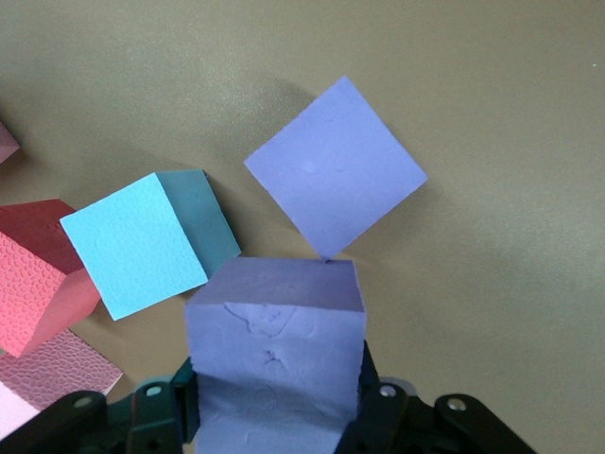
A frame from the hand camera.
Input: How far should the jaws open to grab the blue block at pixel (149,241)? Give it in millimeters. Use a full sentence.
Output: A gripper closing on the blue block at pixel (149,241) needs an opening of about 80 mm.
